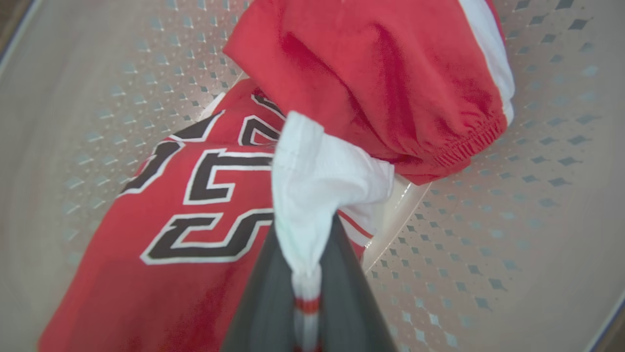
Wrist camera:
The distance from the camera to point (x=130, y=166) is 14.8 centimeters.
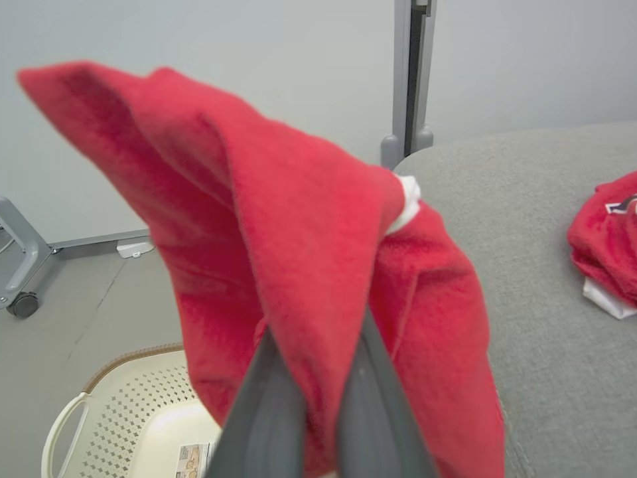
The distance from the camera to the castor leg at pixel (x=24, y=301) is 78.0 centimeters.
